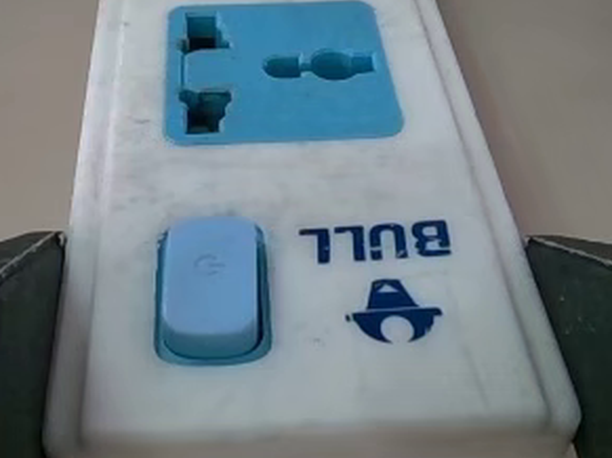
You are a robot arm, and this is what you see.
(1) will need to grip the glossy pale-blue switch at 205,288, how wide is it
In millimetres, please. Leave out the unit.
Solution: 12
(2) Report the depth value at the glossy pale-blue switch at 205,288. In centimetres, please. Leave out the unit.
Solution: 8.9
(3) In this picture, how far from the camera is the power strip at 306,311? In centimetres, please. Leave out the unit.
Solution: 9.0
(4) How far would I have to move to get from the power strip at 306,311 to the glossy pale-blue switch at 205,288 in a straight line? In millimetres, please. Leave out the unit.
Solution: 11
